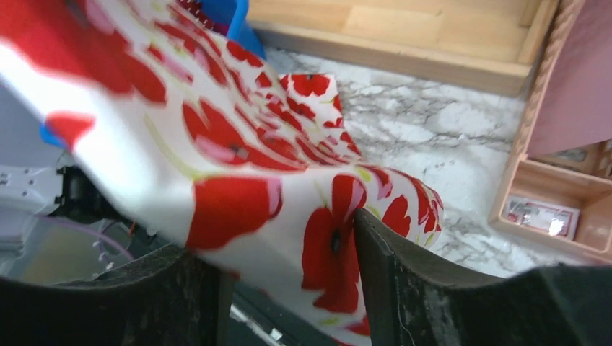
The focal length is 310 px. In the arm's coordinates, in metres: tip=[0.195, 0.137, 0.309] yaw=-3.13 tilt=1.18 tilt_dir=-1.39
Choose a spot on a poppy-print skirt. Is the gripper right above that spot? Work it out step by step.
Poppy-print skirt: at (238, 208)
Where the gripper would land: (296, 214)
Gap right in the picture ≈ 0.011 m (measured parallel to the ground, though from here the point appears left of the landing spot)
Gap up in the picture ≈ -0.007 m
Picture right, in the arm's axes = (cos(yaw), sin(yaw)) = (cos(-3.13), sin(-3.13)) = (-1.000, -0.012)
Picture up, in the arm's axes = (-sin(yaw), cos(yaw)) = (0.012, -1.000)
Move = gap right * picture right + gap up * picture up = 0.011 * (-1.000, -0.012) + (-0.007) * (0.012, -1.000) = (-0.011, 0.007) m
New position = tip + move = (0.195, 0.137) + (-0.011, 0.007) = (0.184, 0.144) m
Distance to move = sqrt((-0.011)^2 + 0.007^2) = 0.013 m
Lined up (within 0.02 m)? 0.013 < 0.02, so yes
